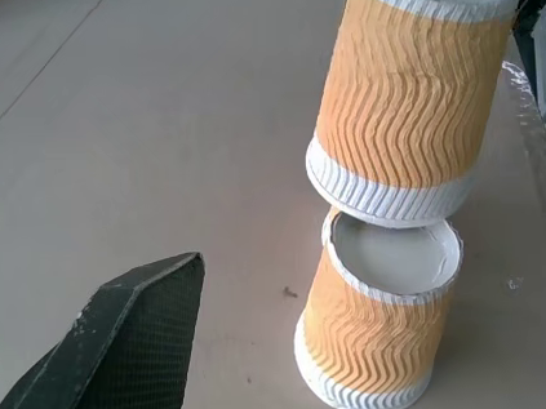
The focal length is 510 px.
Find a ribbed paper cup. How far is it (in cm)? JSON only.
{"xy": [433, 0], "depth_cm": 14.0}
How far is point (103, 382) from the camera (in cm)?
6.3
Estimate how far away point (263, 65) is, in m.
0.406
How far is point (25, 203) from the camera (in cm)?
29.5
